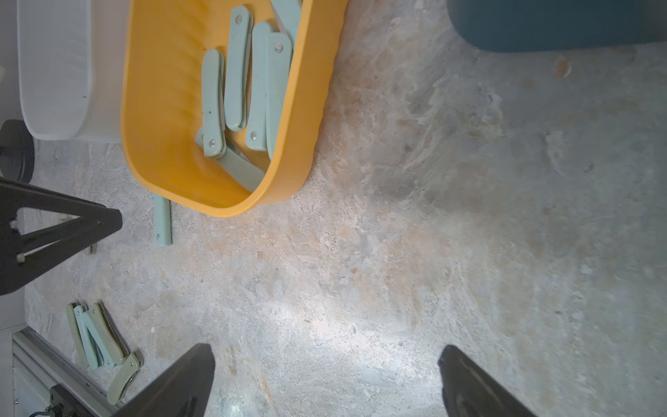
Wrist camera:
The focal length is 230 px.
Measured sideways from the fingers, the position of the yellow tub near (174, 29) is 5.3 inches left.
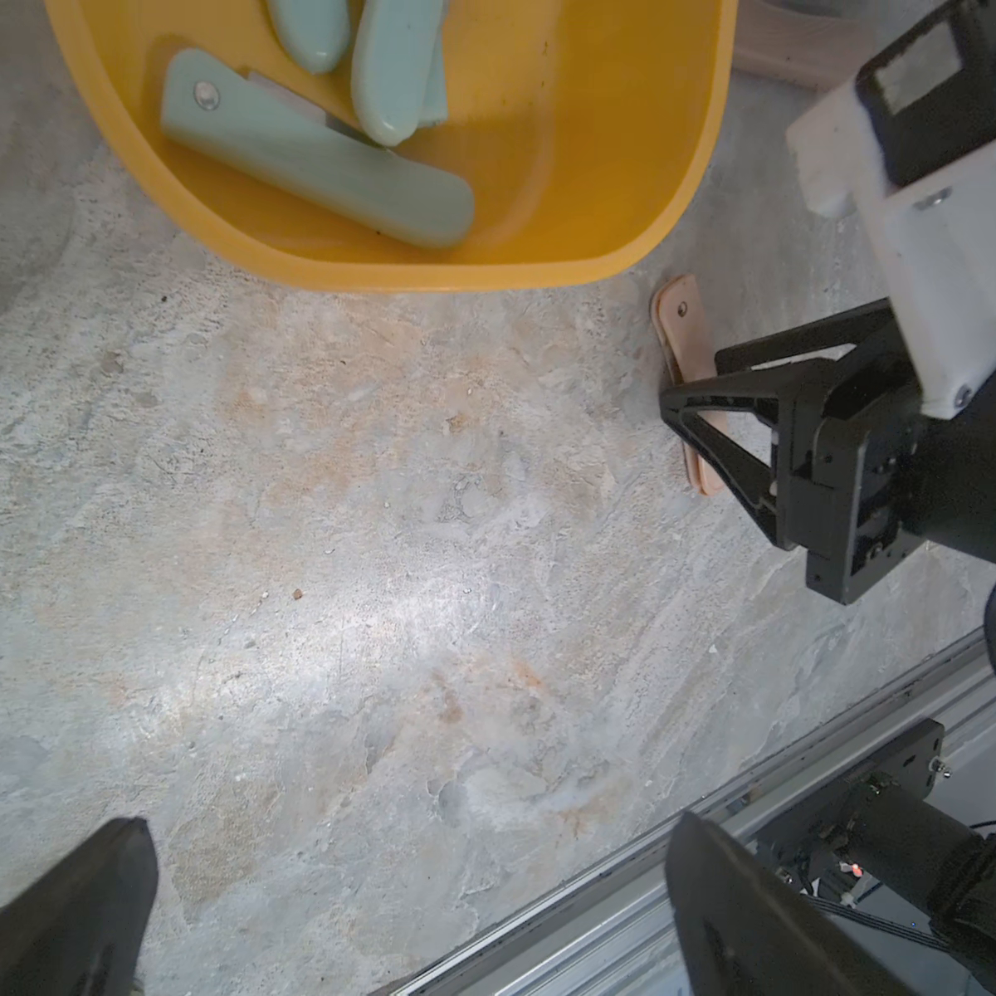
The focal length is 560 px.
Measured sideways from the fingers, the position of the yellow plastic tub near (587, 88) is 2.2 inches right.
